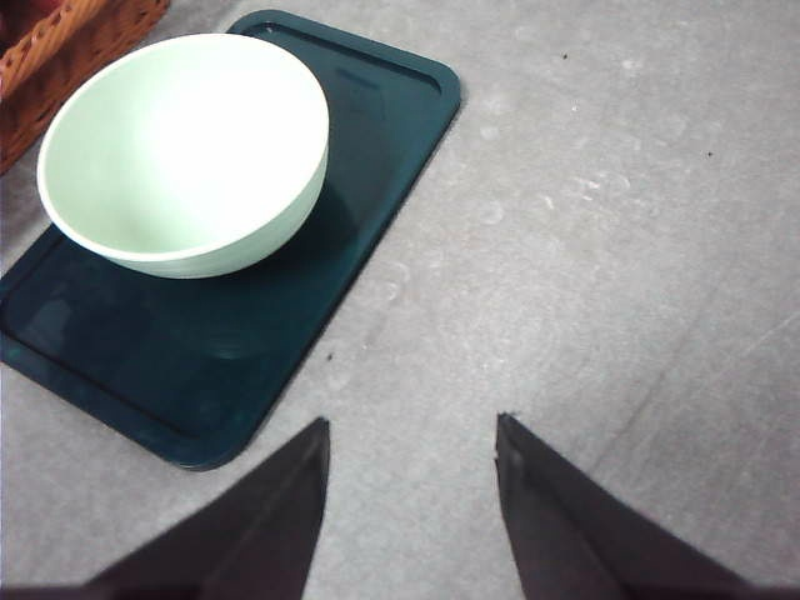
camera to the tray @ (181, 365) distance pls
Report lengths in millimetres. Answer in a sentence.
The camera is separated from the tray @ (181, 365) by 275 mm.
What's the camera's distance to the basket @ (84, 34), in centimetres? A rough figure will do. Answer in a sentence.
The range from the camera to the basket @ (84, 34) is 33 cm.
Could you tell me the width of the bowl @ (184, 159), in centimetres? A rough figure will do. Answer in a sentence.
The breadth of the bowl @ (184, 159) is about 13 cm.
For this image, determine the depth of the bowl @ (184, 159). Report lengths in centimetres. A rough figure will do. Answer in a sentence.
The range from the camera to the bowl @ (184, 159) is 31 cm.
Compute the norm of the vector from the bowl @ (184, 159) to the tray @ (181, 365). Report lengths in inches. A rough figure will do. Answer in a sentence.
Measured point to point, the bowl @ (184, 159) and the tray @ (181, 365) are 5 in apart.
